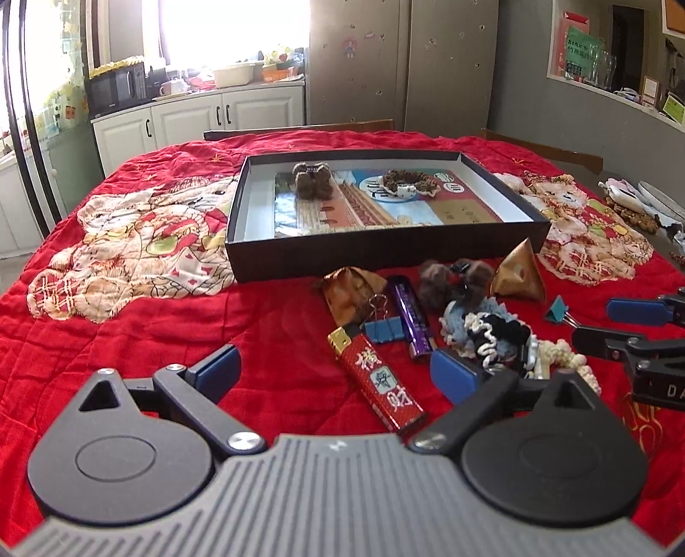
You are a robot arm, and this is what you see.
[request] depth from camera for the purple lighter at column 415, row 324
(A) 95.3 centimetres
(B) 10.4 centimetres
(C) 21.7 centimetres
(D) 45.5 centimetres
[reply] (C)
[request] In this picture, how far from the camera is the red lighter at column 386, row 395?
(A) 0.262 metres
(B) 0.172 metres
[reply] (B)
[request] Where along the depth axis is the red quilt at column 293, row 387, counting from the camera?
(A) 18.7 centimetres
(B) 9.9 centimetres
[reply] (A)
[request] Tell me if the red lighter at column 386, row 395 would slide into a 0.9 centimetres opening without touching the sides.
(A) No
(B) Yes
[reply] (A)
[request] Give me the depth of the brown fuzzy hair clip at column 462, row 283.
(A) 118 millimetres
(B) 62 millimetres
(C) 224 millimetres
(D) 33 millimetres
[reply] (C)
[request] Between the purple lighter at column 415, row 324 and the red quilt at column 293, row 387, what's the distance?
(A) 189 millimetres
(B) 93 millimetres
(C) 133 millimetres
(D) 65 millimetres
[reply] (B)
